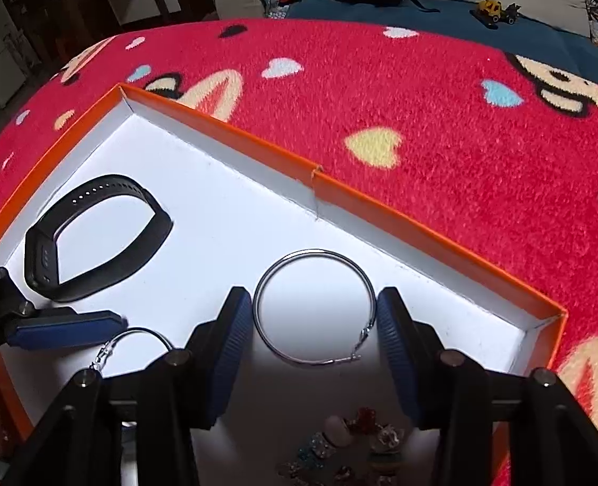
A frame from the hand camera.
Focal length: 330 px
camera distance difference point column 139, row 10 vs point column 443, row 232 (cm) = 181.8
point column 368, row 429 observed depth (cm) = 10.2
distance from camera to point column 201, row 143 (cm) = 18.2
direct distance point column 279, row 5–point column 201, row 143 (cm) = 115.9
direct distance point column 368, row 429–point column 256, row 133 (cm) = 17.0
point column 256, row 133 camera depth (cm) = 19.1
